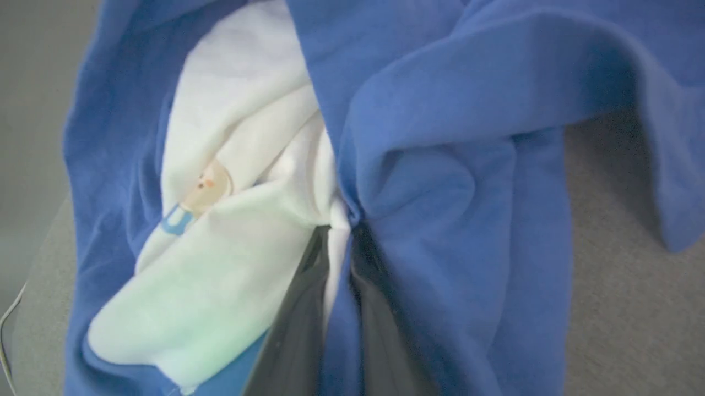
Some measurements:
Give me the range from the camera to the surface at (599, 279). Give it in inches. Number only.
4.5
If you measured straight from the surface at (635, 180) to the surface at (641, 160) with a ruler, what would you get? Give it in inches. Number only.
0.4
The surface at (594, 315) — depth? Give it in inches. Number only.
4.4
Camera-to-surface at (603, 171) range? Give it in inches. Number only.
4.8
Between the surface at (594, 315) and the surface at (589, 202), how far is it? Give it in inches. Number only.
2.0
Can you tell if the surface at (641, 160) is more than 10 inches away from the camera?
no
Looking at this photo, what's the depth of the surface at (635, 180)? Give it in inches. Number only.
4.7
